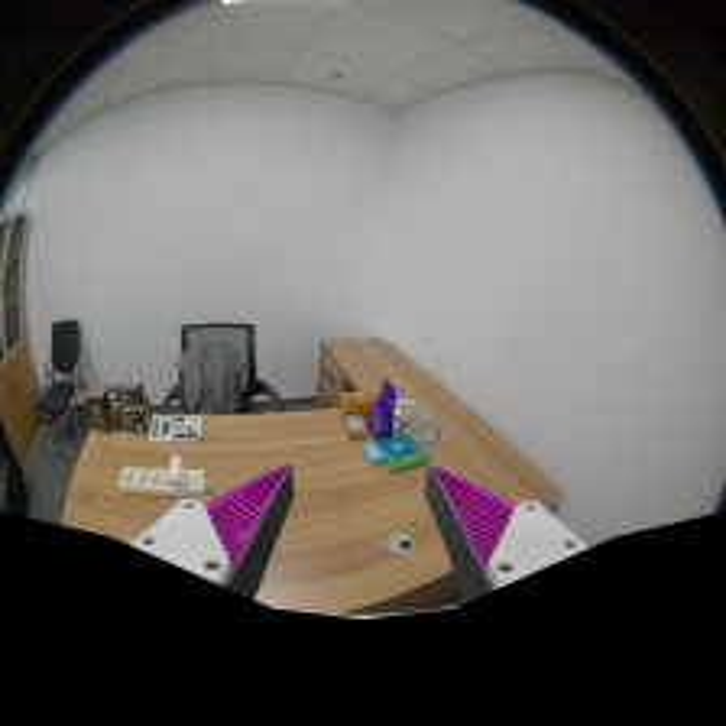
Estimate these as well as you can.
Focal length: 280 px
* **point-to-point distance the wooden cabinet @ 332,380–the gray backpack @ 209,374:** 69 cm
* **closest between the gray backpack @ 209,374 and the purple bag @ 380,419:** the purple bag
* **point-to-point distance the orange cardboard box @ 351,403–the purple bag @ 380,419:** 14 cm
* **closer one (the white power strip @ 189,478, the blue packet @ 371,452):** the white power strip
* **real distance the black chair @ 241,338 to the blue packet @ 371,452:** 94 cm
